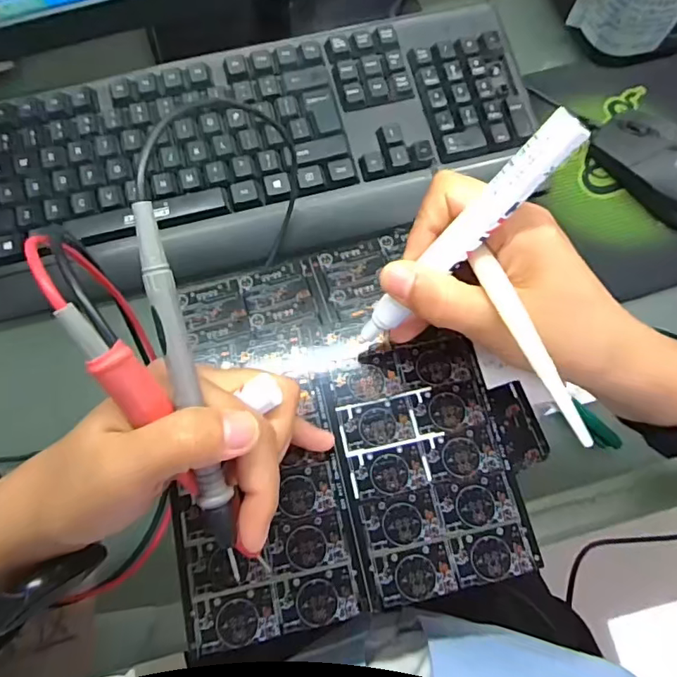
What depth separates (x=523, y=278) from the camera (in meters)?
0.224

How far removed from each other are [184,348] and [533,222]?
149 mm

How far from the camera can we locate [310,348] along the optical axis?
0.286 metres

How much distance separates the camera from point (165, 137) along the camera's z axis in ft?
1.262

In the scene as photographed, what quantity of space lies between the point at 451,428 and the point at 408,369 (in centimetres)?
3.8

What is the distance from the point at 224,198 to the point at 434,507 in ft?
0.830

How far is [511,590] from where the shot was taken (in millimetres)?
505

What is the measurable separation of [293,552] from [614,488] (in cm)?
23.5

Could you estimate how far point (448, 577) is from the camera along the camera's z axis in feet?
0.816

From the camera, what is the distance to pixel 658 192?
403 millimetres

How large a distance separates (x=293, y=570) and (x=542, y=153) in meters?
0.208

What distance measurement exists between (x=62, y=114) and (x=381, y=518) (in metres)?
0.355

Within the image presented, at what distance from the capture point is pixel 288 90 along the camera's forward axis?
1.297ft

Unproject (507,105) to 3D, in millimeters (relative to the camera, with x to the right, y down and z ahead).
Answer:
(128, -177, 403)

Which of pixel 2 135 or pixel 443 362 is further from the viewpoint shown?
pixel 2 135

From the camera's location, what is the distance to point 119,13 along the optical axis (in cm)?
41.8

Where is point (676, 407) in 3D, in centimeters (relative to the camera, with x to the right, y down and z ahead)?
(15.3, 3.1, 24.0)

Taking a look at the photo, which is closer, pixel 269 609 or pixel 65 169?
pixel 269 609

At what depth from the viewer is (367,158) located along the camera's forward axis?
0.392 metres

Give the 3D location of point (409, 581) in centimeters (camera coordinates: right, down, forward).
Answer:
(3.3, 11.4, 24.8)

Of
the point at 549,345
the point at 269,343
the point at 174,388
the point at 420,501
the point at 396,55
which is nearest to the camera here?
the point at 174,388

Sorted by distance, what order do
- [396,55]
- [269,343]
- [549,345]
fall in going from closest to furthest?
[549,345]
[269,343]
[396,55]
